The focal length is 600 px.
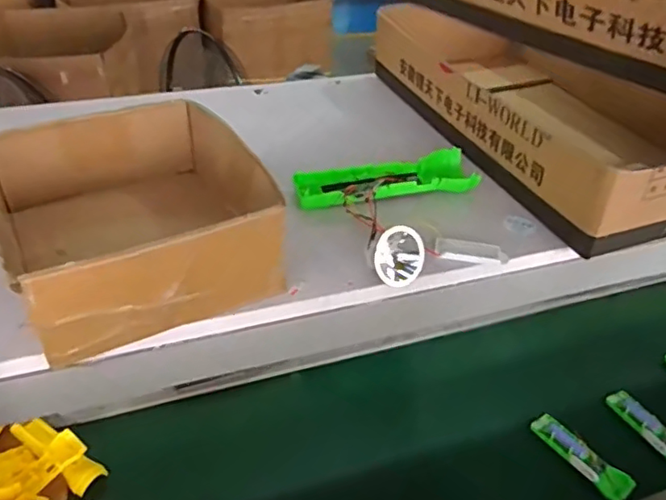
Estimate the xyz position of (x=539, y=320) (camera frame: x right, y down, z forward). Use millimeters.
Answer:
(412, 140, 1197)

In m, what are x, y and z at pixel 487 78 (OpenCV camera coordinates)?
(0.200, -0.221, 0.775)

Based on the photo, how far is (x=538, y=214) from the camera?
20.47 inches

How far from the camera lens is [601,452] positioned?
993 mm

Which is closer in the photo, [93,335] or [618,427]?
[93,335]

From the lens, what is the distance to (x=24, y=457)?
35.77 inches

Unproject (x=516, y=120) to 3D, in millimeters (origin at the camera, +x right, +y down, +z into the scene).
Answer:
(159, -112, 520)

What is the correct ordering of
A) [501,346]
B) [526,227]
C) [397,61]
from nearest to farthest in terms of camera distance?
[526,227], [397,61], [501,346]

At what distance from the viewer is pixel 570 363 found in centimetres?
110.6

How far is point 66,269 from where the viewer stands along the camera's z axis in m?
0.34

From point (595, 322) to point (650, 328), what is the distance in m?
0.10

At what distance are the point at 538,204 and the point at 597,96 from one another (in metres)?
0.35

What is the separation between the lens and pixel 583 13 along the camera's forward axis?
1.357 ft

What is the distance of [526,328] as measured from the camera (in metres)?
1.18

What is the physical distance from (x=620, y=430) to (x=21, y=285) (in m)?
1.01

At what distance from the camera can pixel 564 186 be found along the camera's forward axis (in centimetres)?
47.9

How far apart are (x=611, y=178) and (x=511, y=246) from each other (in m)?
0.09

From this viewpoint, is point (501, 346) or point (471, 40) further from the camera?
point (501, 346)

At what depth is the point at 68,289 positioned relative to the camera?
34.4 centimetres

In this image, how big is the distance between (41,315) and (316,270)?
0.19 metres

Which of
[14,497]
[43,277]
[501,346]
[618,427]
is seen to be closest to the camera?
[43,277]

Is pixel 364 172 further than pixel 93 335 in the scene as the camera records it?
Yes

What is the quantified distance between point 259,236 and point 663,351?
1052mm
